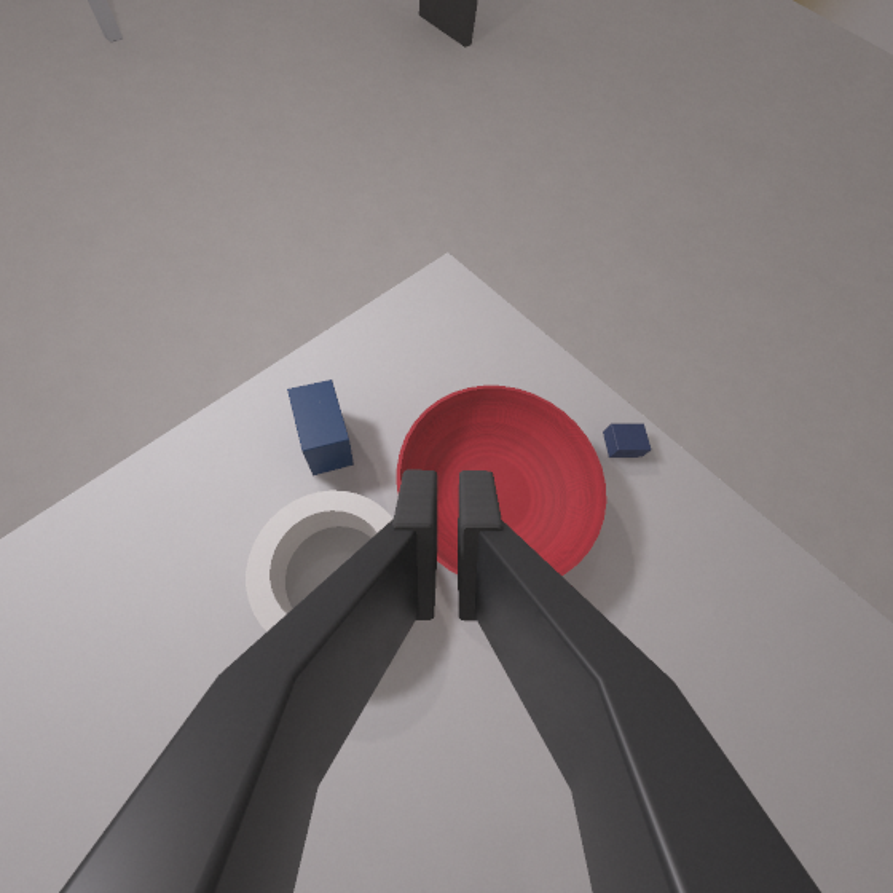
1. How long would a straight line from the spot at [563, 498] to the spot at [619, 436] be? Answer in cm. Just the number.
8.5
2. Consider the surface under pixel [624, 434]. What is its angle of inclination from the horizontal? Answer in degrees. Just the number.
1
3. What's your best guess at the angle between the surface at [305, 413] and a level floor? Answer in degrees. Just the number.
0
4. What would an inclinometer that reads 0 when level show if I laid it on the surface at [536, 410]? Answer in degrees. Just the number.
63
